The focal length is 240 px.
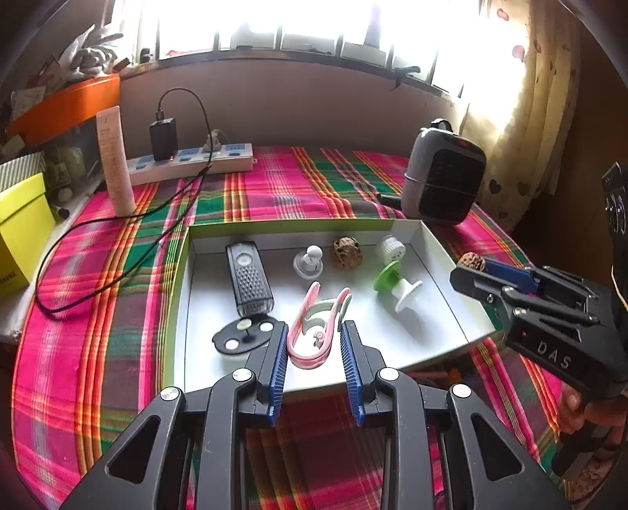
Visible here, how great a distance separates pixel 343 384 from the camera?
0.398 feet

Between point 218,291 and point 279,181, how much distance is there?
0.702 ft

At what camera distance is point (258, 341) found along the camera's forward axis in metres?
0.14

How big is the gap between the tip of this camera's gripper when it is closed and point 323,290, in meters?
0.08

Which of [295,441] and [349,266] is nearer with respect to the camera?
[295,441]

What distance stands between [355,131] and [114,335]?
617 millimetres

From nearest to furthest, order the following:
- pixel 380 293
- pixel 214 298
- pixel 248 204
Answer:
pixel 214 298, pixel 380 293, pixel 248 204

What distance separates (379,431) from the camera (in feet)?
0.42

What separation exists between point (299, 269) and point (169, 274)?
120mm

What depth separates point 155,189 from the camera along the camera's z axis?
297 millimetres

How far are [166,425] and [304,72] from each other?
0.60m

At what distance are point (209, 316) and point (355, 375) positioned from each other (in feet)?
0.44

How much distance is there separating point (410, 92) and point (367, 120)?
157mm

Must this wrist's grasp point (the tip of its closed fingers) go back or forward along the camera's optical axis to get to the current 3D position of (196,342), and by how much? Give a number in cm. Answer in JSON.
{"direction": "forward", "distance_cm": 2.4}

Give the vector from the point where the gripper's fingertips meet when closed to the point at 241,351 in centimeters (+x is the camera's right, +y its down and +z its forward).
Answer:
(-4.3, 1.6, 0.2)

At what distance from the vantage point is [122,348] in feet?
0.45

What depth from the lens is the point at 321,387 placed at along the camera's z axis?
0.12 metres

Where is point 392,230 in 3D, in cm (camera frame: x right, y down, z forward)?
(8.4, -3.9, 24.8)

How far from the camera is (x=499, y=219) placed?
0.67 metres

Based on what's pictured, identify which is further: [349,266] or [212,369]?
[349,266]

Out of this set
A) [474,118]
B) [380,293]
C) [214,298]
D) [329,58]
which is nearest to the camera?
[214,298]

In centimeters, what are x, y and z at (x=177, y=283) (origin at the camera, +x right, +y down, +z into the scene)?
(-9.7, 1.2, 15.2)

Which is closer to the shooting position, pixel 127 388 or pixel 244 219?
pixel 127 388

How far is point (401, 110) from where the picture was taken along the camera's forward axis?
510 millimetres

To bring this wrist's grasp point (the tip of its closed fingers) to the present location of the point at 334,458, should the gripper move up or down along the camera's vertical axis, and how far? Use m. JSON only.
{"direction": "down", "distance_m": 0.084}

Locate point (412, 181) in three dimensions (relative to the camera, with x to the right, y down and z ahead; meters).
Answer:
(0.125, -0.108, 0.276)

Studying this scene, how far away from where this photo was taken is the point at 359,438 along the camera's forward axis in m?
0.12
